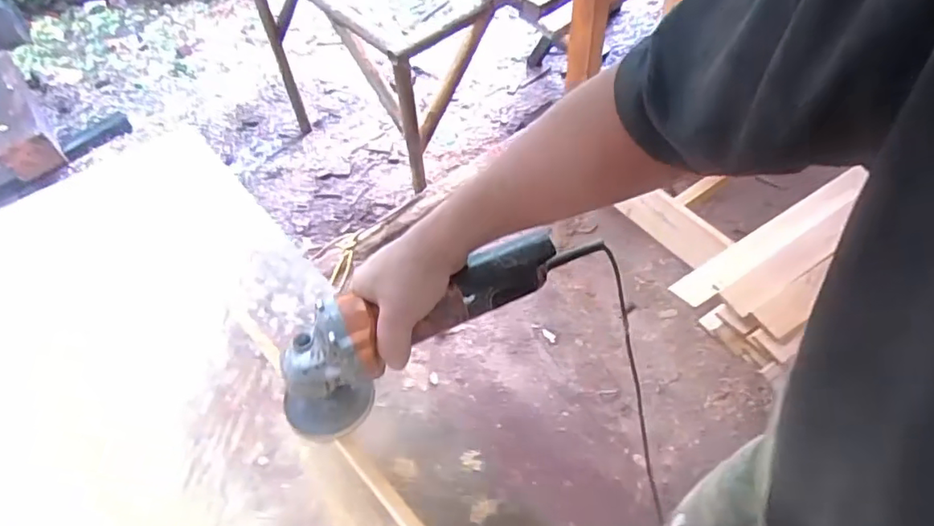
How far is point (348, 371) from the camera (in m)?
0.482
